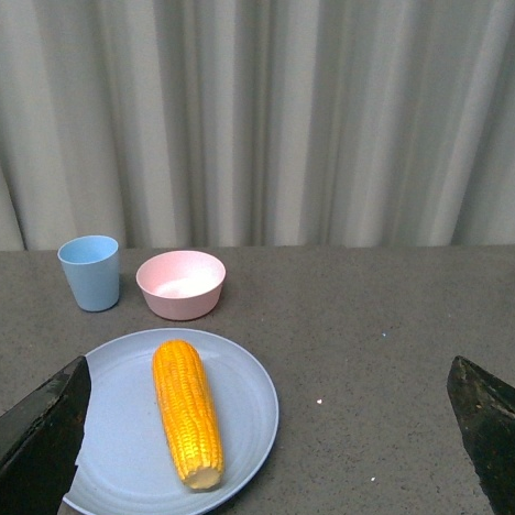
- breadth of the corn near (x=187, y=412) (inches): 2
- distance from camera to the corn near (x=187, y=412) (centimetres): 38
